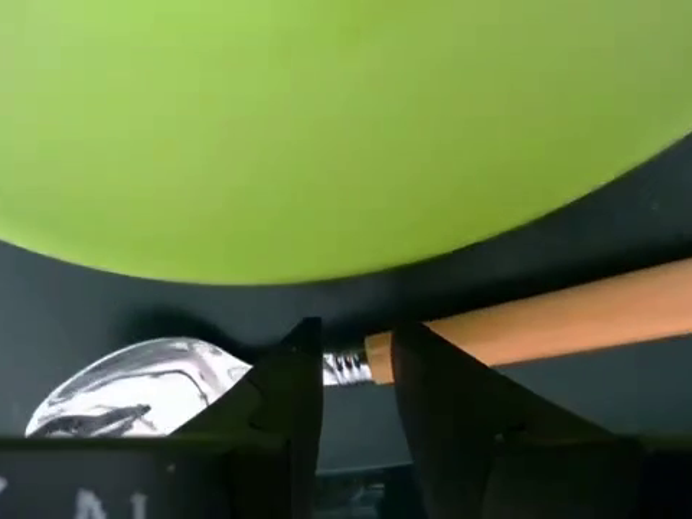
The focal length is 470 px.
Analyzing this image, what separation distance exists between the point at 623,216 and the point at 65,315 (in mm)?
159

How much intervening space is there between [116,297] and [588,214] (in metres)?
0.131

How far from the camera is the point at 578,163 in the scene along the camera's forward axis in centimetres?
10.4

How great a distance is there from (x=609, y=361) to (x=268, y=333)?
0.095 meters

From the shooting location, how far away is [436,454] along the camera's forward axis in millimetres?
81

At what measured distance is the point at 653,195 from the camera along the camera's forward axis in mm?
114

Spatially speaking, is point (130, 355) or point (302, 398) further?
point (130, 355)

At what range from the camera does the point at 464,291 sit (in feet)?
0.416

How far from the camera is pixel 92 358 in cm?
14.6

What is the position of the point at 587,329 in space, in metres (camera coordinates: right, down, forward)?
(0.054, 0.016, 0.108)

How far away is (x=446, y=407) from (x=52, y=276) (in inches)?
4.78

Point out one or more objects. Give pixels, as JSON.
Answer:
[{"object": "spoon", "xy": [329, 365]}]

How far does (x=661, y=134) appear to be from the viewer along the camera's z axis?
10.2 cm

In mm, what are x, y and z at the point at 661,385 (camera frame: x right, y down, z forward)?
(88, 35, 134)

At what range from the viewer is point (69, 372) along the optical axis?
15.0cm

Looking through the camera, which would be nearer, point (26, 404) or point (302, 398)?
point (302, 398)

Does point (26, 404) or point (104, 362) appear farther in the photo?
point (26, 404)

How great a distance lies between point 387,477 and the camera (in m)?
0.147
